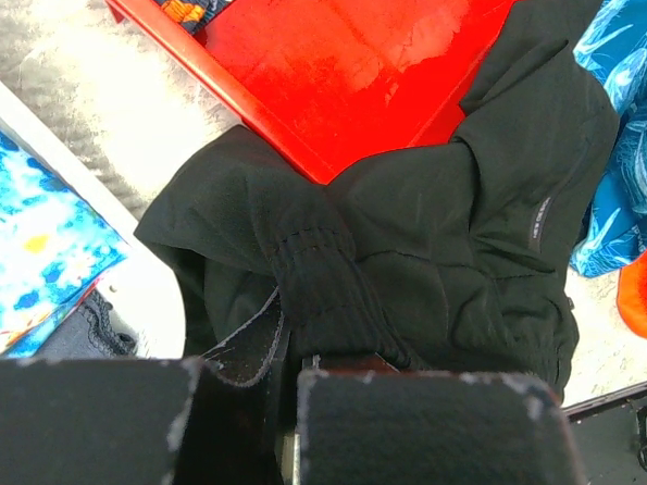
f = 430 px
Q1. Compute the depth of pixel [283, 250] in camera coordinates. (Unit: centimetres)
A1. 11.2 cm, roughly.

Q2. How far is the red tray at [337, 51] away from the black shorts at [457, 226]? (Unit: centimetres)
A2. About 15.5 cm, straight-line.

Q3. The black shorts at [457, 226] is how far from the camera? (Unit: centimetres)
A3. The depth is 28.8 cm.

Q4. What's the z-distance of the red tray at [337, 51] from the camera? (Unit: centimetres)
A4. The red tray at [337, 51] sits about 31.2 cm away.

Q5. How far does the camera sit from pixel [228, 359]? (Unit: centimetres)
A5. Maybe 7.9 cm.

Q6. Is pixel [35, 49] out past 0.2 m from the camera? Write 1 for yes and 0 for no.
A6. 1

